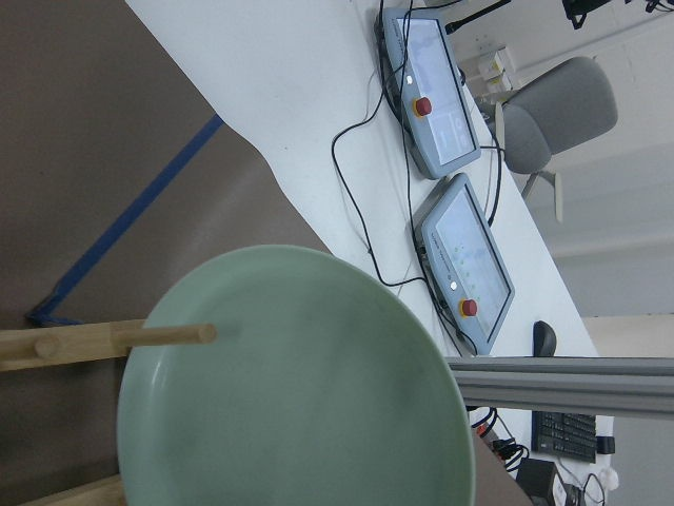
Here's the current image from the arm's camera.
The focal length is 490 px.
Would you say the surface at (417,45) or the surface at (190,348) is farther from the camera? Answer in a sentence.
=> Measured from the camera, the farther of the surface at (417,45) and the surface at (190,348) is the surface at (417,45).
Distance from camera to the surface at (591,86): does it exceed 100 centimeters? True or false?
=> True
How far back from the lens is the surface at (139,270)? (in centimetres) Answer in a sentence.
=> In this image, the depth of the surface at (139,270) is roughly 35.8 centimeters.
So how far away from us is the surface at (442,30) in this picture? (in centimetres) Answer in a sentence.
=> The camera's distance to the surface at (442,30) comes out to 96.6 centimeters.
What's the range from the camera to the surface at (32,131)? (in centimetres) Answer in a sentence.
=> The range from the camera to the surface at (32,131) is 31.6 centimeters.
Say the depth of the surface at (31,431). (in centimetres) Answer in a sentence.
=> The depth at the surface at (31,431) is 29.3 centimeters.
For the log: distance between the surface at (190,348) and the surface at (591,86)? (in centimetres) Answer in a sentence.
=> The surface at (190,348) and the surface at (591,86) sit about 169.4 centimeters from each other.
